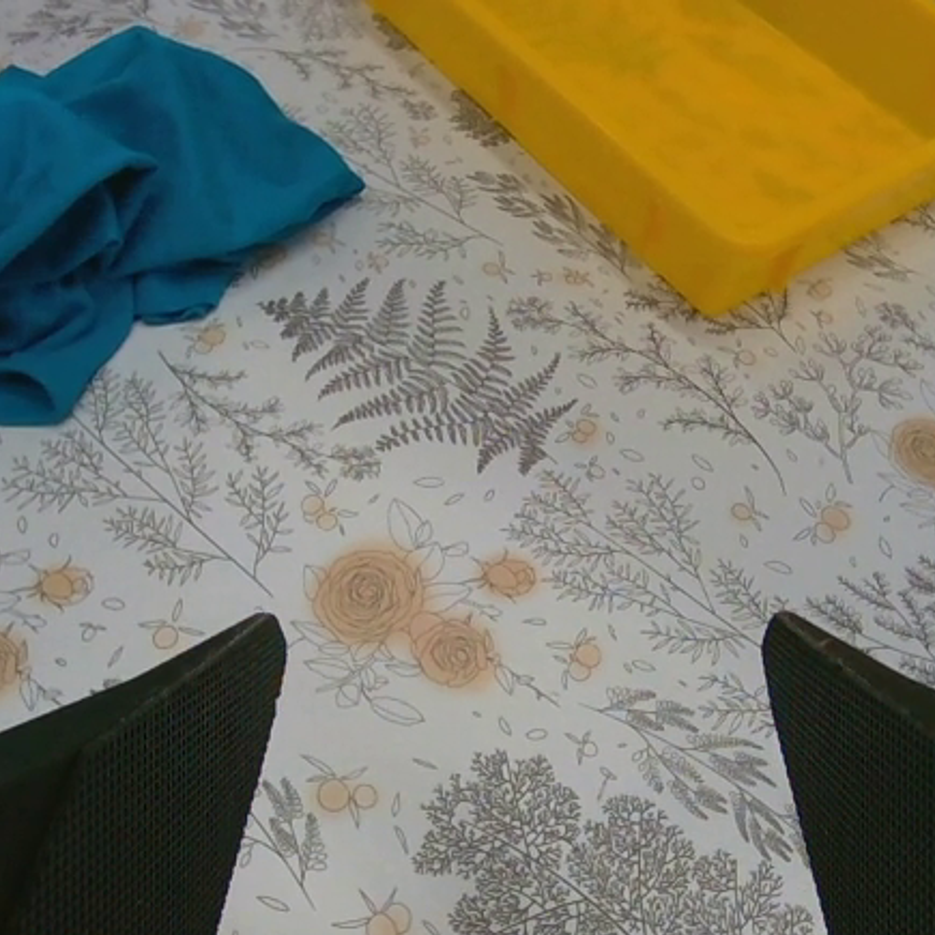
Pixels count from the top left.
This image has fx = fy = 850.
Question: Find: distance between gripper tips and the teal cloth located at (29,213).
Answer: approx. 30.3cm

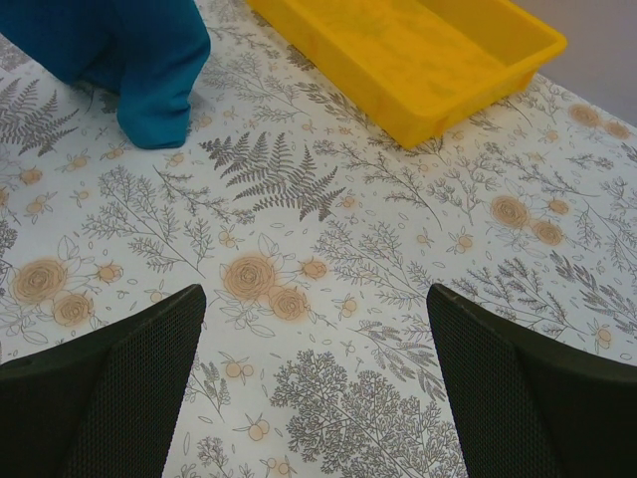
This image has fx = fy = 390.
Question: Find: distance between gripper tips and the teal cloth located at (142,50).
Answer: approx. 31.7cm

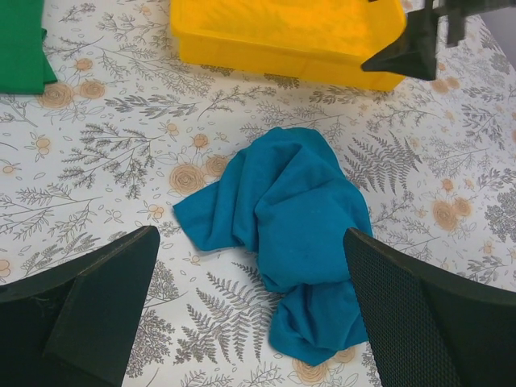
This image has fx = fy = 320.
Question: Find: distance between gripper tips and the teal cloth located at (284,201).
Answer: approx. 17.7cm

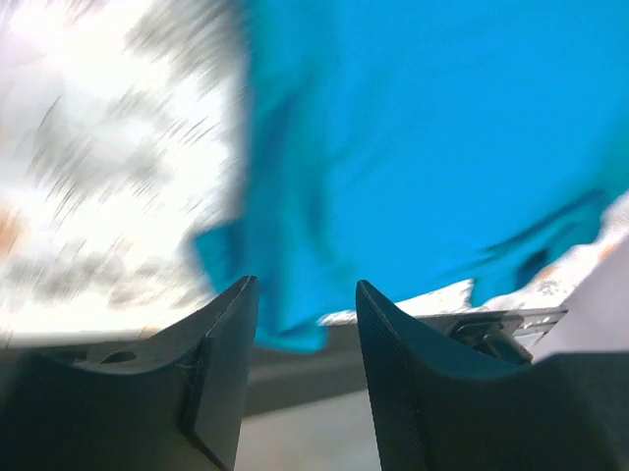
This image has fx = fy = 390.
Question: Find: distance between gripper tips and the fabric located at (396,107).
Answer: approx. 12.2cm

